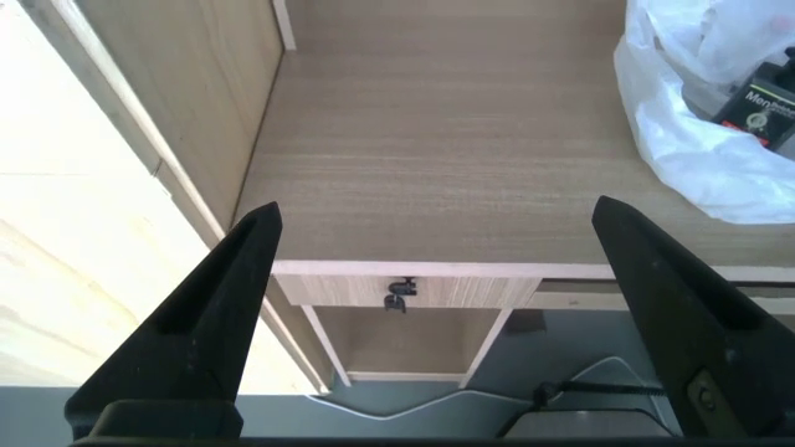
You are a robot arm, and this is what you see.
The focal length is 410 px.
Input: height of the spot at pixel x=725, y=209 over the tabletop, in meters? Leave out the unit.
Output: 0.019
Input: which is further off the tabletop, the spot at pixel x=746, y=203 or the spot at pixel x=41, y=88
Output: spot at pixel x=41, y=88
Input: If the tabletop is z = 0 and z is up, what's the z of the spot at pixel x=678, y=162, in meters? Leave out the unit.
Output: 0.038
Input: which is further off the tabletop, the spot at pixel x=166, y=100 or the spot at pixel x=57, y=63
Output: spot at pixel x=57, y=63
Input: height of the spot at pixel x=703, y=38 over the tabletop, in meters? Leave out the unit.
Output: 0.037
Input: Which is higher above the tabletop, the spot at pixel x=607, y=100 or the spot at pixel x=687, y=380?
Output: spot at pixel x=687, y=380
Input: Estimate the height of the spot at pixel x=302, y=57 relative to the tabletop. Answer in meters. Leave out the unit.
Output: 0.000
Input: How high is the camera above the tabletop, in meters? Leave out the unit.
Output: 0.327
